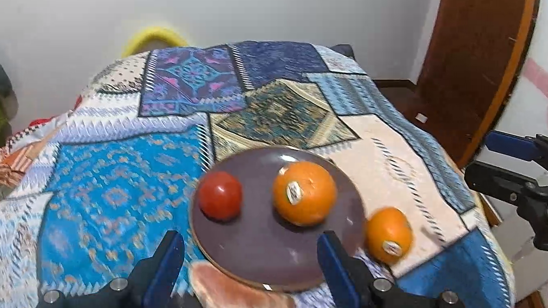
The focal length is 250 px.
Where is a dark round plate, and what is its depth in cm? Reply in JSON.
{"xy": [258, 249], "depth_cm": 24.6}
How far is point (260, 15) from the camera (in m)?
1.165
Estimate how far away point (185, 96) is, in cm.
44.3
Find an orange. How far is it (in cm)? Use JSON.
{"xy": [304, 186], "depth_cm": 24.0}
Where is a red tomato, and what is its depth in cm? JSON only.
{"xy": [220, 190], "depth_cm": 25.0}
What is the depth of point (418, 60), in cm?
170.0
